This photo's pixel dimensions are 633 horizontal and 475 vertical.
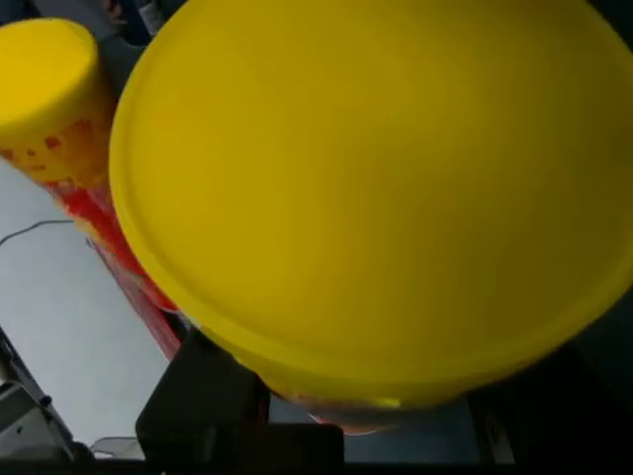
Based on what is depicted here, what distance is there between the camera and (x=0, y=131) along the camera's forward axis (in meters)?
0.170

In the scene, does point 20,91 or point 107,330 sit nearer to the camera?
point 20,91

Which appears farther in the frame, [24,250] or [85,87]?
[24,250]

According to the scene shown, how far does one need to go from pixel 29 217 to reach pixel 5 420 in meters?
1.259

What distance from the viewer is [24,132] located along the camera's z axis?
0.172 m

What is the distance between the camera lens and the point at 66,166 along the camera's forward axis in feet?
0.621

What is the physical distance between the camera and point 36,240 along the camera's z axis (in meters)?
1.484

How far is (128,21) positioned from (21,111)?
0.396m

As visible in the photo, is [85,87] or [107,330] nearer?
[85,87]

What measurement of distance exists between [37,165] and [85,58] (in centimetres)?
4.9

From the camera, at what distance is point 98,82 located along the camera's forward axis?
0.182 meters

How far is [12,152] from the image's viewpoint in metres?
0.180

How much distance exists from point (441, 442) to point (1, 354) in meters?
0.466

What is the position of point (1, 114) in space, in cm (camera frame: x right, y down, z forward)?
(-12.1, -4.7, 17.0)

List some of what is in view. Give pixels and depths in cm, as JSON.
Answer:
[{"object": "standing can", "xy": [30, 98], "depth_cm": 17.2}]

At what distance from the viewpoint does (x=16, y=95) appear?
0.174 metres

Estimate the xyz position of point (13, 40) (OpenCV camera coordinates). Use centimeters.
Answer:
(-13.2, -8.6, 19.3)

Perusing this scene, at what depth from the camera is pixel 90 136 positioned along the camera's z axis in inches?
7.36
